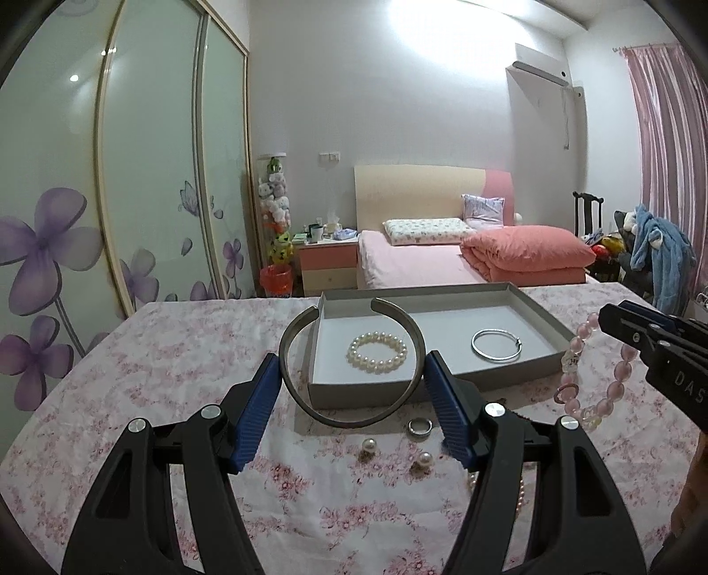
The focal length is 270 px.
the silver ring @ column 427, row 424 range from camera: 0.216 meters
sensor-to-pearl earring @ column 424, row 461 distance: 0.176 meters
